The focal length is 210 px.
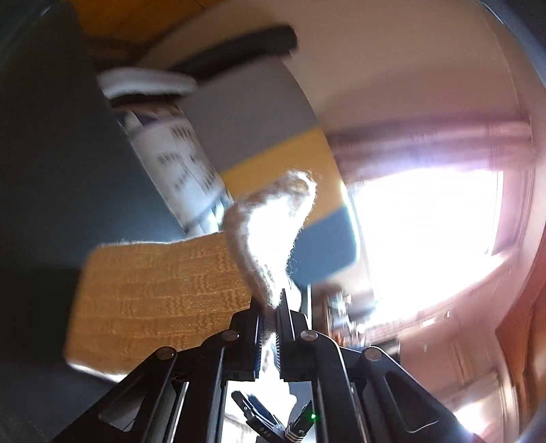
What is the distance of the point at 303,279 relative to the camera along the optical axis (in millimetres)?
1128

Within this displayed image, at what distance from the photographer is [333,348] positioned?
0.068 meters

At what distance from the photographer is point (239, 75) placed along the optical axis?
2.066ft

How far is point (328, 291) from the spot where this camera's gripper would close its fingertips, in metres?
1.558

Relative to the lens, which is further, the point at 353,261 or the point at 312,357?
the point at 353,261

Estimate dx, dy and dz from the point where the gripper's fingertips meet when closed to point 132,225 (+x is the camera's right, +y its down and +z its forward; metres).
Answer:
(-0.204, -0.054, 0.137)

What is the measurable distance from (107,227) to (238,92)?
70.9cm

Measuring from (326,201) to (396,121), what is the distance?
60.1 cm

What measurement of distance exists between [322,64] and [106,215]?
1.079 metres

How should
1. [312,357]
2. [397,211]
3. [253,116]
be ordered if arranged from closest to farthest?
[312,357]
[253,116]
[397,211]

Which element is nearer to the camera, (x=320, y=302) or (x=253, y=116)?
(x=253, y=116)

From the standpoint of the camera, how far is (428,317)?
1.483m

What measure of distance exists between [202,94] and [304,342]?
0.868 metres

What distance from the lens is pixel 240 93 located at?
0.666m

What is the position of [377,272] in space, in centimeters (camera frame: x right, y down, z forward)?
(87.4, 27.6, 152.9)

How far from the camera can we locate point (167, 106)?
54.1cm

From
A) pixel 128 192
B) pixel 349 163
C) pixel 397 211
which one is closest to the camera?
pixel 128 192

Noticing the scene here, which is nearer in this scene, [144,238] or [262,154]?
[144,238]

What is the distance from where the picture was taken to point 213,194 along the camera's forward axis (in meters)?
0.663

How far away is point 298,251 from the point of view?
1.029 meters

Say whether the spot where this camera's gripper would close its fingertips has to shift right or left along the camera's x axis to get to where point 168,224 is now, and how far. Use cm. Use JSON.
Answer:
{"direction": "left", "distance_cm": 17.9}

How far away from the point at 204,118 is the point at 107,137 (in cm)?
53.8

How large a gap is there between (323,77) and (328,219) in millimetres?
721

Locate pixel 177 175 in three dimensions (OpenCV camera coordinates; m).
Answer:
(-0.256, -0.177, 0.536)

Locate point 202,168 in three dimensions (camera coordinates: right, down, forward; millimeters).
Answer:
(-218, -232, 647)

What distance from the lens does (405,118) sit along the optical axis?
80.5cm

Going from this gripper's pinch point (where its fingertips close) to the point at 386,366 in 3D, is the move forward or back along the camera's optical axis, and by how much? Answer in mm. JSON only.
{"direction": "back", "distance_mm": 75}
